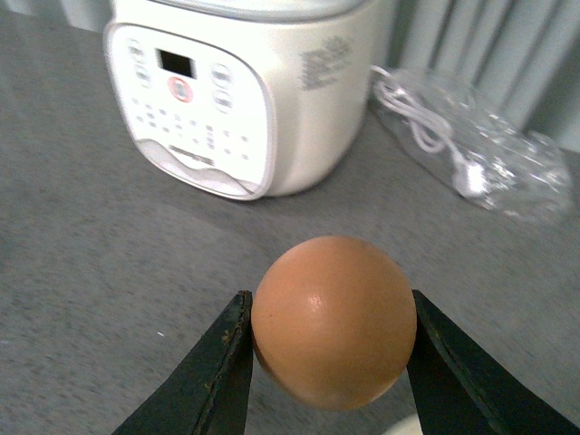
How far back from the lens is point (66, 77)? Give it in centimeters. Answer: In this image, the depth of point (66, 77) is roughly 51.0 cm.
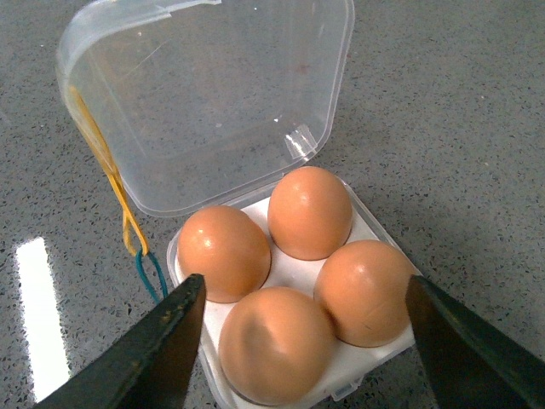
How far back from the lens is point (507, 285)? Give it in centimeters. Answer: In this image, the depth of point (507, 285) is roughly 18.1 cm.
